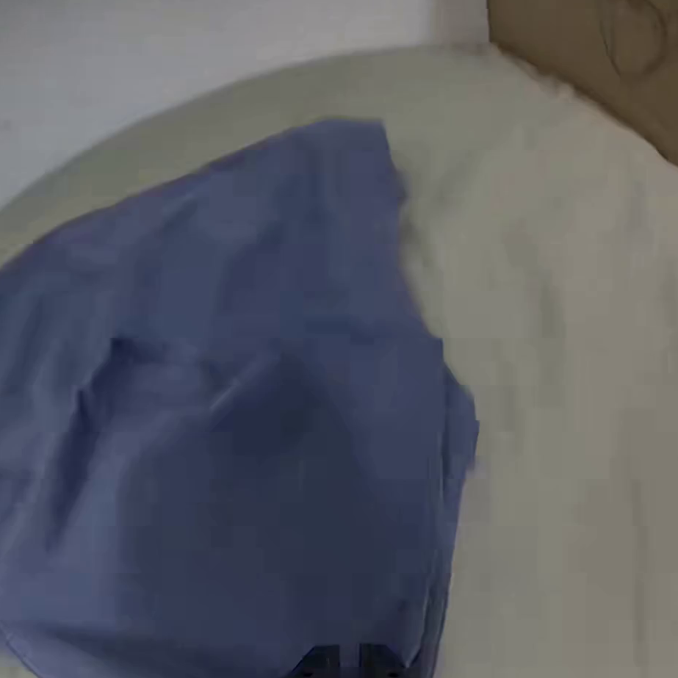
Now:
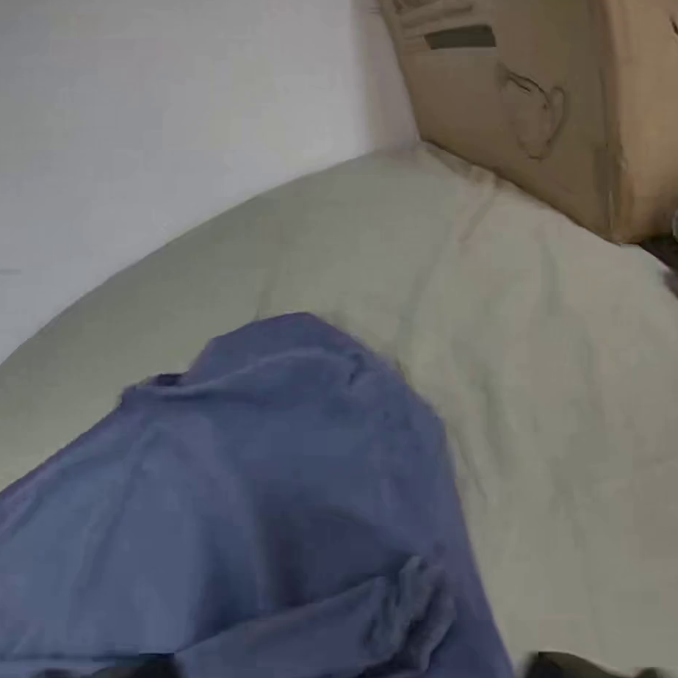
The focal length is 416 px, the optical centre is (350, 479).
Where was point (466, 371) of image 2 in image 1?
[516, 269]
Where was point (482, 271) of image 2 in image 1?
[549, 167]
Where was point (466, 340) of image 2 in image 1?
[520, 233]
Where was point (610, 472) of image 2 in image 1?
out of view
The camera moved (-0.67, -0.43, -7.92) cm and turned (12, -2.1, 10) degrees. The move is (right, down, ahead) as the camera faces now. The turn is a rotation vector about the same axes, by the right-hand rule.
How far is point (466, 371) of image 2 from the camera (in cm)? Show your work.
Same point in image 1: (516, 269)
Lens distortion: too large to triangulate
Depth ≈ 28.0 cm
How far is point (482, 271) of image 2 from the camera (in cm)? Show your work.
Same point in image 1: (549, 167)
Lens distortion: too large to triangulate
Depth ≈ 33.7 cm
